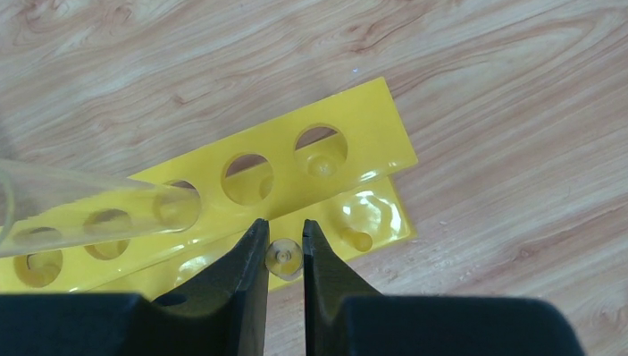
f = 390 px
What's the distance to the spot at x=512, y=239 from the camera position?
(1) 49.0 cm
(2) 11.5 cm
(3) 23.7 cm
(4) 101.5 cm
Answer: (3)
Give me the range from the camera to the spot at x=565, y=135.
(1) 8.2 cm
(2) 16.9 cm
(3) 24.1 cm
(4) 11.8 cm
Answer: (3)
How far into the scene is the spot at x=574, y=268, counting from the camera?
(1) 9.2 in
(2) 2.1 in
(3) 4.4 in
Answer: (1)
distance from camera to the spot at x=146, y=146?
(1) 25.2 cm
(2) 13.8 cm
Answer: (1)
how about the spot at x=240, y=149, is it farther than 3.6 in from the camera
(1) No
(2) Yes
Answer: (2)
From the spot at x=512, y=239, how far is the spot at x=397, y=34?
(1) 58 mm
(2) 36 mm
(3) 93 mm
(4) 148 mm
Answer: (4)
